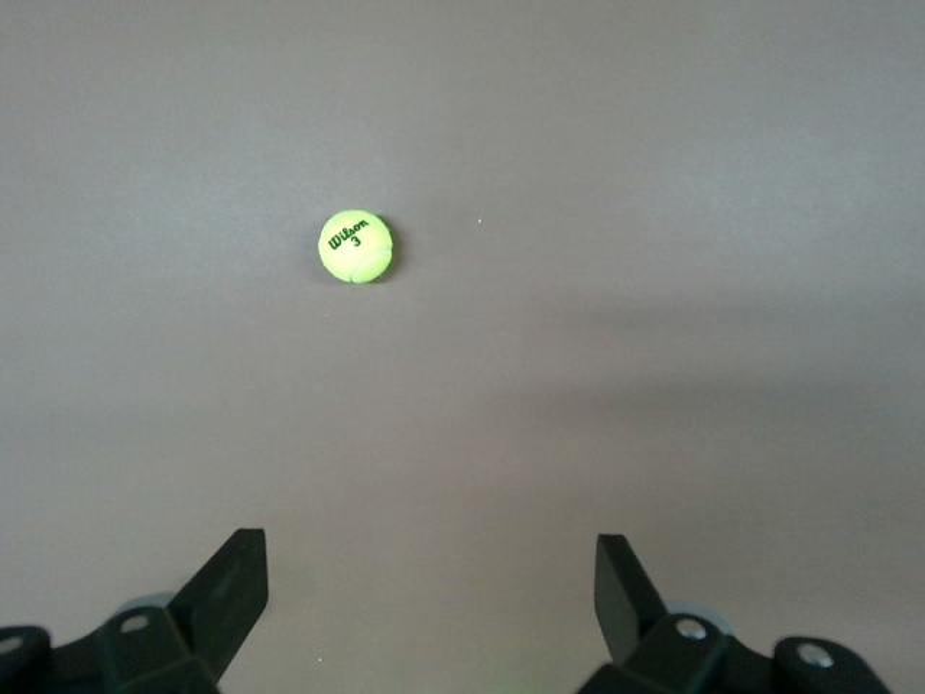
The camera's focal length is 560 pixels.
1. gripper aperture needed for the ball, in cm? Digits only.
6.7
2. How far does the ball lie from the point of view of this shot, in cm? Digits only.
50.4
